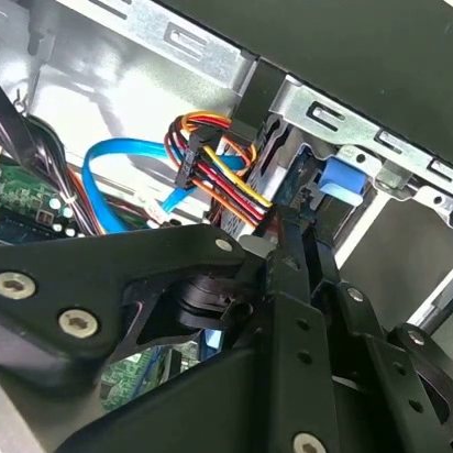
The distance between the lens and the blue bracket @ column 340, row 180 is 6.3 in.
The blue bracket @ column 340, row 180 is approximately 0.7 in in width.
